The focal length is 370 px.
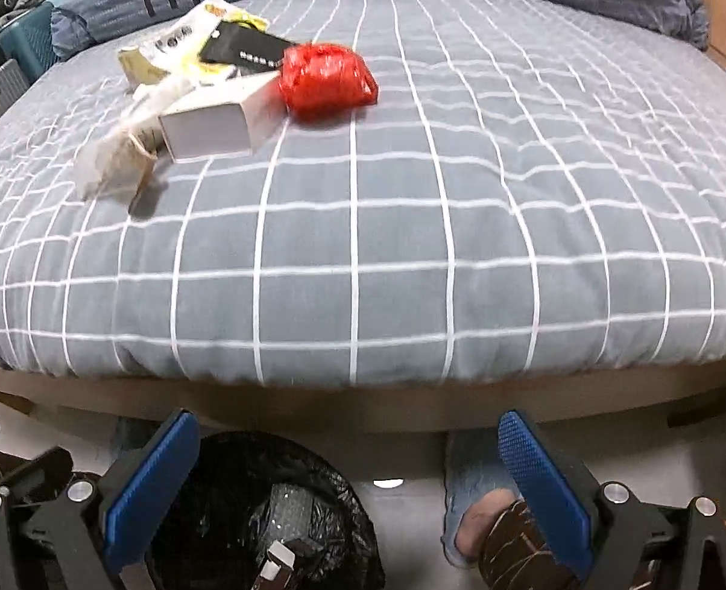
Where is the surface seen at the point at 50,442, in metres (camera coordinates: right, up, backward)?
(-0.781, -0.359, -0.626)

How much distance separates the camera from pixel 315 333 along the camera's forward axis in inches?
7.12

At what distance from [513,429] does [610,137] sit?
0.276 metres

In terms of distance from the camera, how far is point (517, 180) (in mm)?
212

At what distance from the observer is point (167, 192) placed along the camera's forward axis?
0.211 metres

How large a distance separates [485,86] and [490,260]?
20.0cm

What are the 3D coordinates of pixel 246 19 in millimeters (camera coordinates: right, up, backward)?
(-108, 264, -270)

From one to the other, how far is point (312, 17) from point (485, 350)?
0.566 metres

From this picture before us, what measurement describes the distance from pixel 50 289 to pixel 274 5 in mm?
698

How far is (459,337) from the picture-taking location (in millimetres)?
184

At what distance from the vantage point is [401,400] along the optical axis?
0.279 m

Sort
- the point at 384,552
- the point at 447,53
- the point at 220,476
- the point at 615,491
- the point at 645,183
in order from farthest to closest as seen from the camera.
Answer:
the point at 384,552 → the point at 220,476 → the point at 447,53 → the point at 645,183 → the point at 615,491

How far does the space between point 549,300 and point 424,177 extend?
3.84 inches

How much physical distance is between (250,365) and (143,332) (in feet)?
0.223

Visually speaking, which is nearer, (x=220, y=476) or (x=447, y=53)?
(x=447, y=53)

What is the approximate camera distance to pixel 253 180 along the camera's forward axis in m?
0.205

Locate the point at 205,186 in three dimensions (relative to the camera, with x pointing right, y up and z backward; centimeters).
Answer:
(-9.7, 6.8, -20.9)

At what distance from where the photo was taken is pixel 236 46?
0.850ft

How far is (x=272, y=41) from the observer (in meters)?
0.278

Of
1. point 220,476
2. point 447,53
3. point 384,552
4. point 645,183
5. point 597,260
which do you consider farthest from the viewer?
point 384,552

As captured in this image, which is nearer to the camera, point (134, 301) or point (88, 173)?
point (134, 301)

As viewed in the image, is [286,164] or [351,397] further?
[351,397]

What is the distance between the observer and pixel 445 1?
20.54 inches
